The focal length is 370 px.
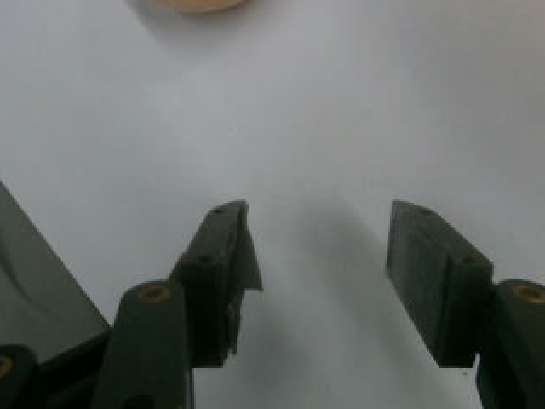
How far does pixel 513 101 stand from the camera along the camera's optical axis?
0.12 meters

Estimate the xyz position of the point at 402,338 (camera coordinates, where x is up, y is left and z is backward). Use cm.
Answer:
(-4.3, -4.2, -11.7)

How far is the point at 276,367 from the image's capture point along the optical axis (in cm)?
13.3

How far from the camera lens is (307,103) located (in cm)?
12.9

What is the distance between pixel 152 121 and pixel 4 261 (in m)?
0.13

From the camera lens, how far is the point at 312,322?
0.432ft

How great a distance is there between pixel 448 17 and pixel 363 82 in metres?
0.04

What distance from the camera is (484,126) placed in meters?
0.12

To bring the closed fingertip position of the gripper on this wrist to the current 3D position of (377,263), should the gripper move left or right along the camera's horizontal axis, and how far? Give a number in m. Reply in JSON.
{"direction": "right", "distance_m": 0.024}

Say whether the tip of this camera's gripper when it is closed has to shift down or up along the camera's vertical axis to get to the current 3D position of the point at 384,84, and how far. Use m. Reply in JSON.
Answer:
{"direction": "up", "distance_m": 0.048}

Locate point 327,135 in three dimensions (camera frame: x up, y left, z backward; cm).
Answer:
(2.4, -1.9, -12.8)

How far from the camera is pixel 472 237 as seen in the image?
122 millimetres

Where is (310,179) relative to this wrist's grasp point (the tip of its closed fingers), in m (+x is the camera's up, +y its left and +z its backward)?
(0.015, -0.001, -0.017)

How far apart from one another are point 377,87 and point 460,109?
0.03 metres

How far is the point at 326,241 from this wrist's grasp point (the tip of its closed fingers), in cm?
2.0

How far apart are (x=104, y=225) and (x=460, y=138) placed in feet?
0.42

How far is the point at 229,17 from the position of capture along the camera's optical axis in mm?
129

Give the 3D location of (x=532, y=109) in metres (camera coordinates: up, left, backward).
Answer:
(0.033, -0.090, -0.124)

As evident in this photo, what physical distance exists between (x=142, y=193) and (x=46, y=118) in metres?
0.04

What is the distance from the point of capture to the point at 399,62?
0.414 feet

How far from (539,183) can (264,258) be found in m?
0.10

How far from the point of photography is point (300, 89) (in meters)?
0.13
